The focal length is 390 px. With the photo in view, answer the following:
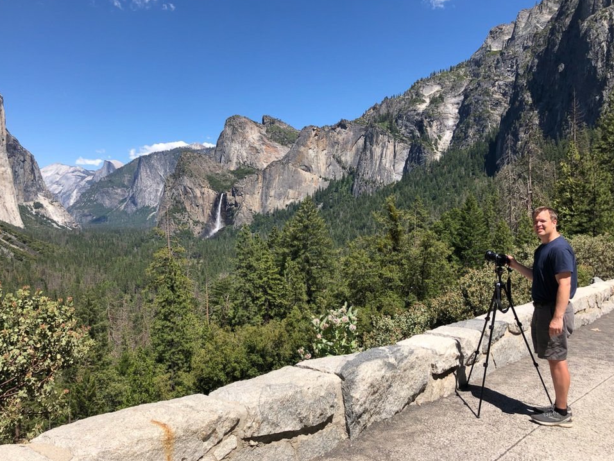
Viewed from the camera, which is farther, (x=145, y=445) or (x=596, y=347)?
(x=596, y=347)

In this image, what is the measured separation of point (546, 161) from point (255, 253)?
193ft

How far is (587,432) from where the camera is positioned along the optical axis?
4030 millimetres

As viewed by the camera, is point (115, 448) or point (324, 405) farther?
point (324, 405)

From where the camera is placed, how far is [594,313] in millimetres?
8883

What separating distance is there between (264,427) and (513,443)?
2.47 m

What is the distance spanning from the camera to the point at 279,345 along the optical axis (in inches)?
1048

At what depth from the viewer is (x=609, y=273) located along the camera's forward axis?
44.1 ft

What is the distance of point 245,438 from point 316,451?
0.86 m

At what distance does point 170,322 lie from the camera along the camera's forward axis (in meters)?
30.1

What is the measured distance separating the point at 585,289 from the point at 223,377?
23.0m

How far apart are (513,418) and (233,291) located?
37950 millimetres

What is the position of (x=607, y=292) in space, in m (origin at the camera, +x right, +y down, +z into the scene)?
(7.28, 1.51, 9.59)

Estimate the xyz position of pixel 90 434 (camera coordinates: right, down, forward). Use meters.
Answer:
(-1.44, 1.35, 2.59)

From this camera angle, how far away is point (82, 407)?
1495 inches

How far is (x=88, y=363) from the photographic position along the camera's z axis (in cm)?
4244

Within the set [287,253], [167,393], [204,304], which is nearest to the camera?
[167,393]

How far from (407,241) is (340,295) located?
6.97 metres

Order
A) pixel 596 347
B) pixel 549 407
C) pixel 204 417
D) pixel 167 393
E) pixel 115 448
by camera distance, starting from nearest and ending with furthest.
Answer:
1. pixel 115 448
2. pixel 204 417
3. pixel 549 407
4. pixel 596 347
5. pixel 167 393

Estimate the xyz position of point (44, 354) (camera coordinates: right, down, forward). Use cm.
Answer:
(-726, 342, 1080)

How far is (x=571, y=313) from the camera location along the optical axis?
14.4ft

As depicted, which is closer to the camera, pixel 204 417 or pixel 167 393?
pixel 204 417

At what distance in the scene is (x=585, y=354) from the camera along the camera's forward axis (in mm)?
6554
